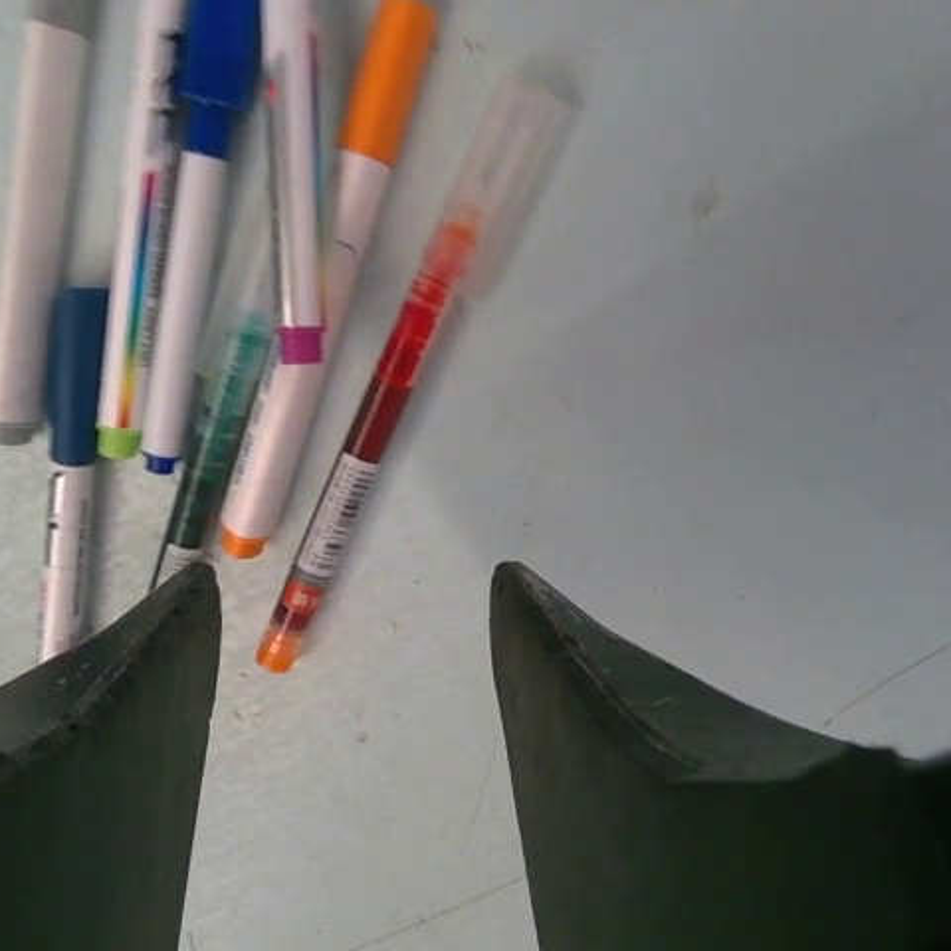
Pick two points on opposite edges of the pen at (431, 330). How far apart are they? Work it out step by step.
Physical size ~ 14.3 cm
Edge pixels: (282, 671), (541, 81)
Size in the image = sqrt((541 - 282)**2 + (671 - 81)**2) = 644 px
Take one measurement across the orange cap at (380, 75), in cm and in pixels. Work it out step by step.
Physical size ~ 1.3 cm
Edge pixels: (359, 69), (419, 88)
Size in the image = sqrt((419 - 359)**2 + (88 - 69)**2) = 63 px
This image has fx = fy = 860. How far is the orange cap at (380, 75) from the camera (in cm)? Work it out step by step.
Depth = focal length * physical size / size in the image = 860 * 1.3 / 63 = 17.7 cm
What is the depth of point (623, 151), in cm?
17.2
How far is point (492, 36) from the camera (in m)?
0.17
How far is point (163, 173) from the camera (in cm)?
18.0
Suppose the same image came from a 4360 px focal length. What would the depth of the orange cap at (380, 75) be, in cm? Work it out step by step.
Depth = focal length * physical size / size in the image = 4360 * 1.3 / 63 = 90.0 cm
